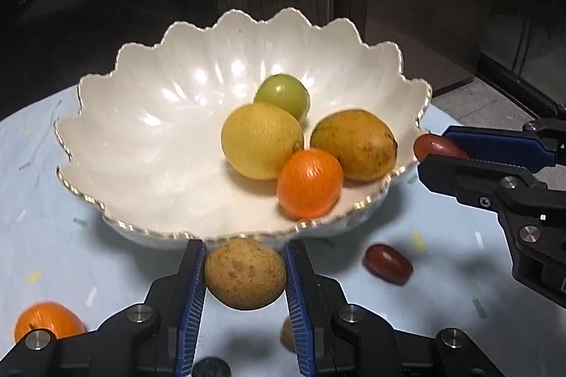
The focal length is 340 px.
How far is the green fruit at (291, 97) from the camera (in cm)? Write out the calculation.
Physical span ≈ 4.2 cm
Endpoints: (261, 83), (309, 105)
Span in pixels = √((309 - 261)² + (105 - 83)²) = 53 px
Distance = focal length × physical span / span in pixels = 340 × 4.2 / 53 = 26.9 cm
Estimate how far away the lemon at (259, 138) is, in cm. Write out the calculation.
Physical span ≈ 5.3 cm
Endpoints: (234, 168), (284, 110)
Span in pixels = √((284 - 234)² + (168 - 110)²) = 77 px
Distance = focal length × physical span / span in pixels = 340 × 5.3 / 77 = 23.4 cm
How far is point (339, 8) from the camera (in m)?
0.854
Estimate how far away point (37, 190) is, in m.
0.279
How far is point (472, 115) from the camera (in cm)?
104.9
